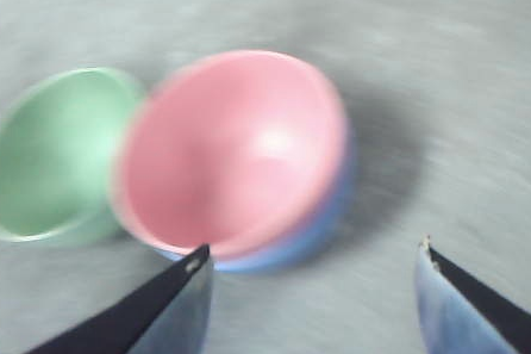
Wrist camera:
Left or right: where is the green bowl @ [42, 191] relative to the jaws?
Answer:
I'd say left.
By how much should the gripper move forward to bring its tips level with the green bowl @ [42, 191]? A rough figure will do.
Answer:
About 0.31 meters along the axis.
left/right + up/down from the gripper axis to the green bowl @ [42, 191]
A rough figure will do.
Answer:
Move 0.24 meters left and 0.13 meters down.
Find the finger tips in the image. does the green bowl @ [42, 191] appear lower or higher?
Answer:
In the image, the green bowl @ [42, 191] appears higher than the finger tips.
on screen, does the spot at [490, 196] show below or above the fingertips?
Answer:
The spot at [490, 196] appears above the fingertips in the picture.
